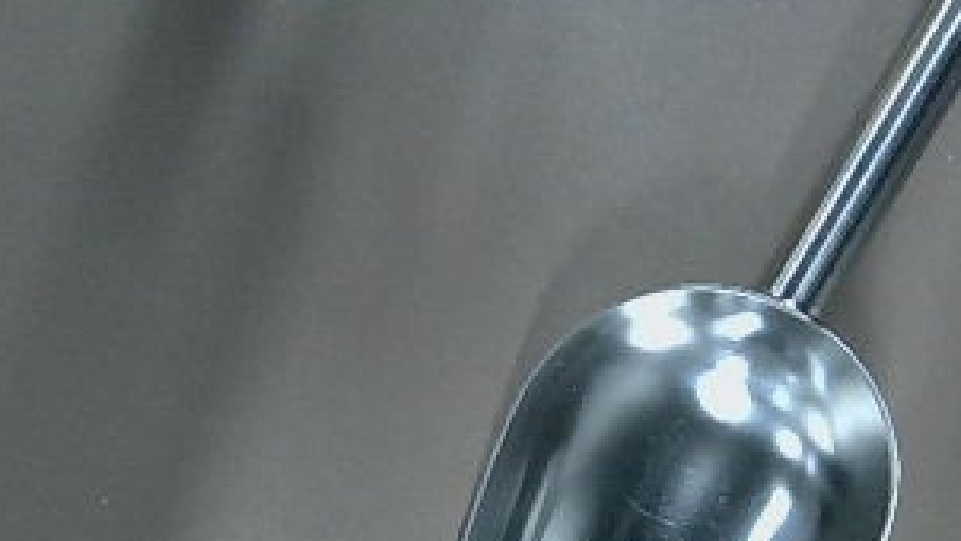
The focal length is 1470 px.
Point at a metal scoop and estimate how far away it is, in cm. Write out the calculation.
Location: (676, 523)
Edge pixels: (638, 297), (892, 509)
Apparent span = sqrt((892 - 638)^2 + (509 - 297)^2) = 331 px
Real span ≈ 8.1 cm
Depth = focal length * real span / apparent span = 1470 * 8.1 / 331 = 36.0 cm
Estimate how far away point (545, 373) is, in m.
0.36
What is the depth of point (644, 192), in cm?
39.9
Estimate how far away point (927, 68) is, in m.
0.35
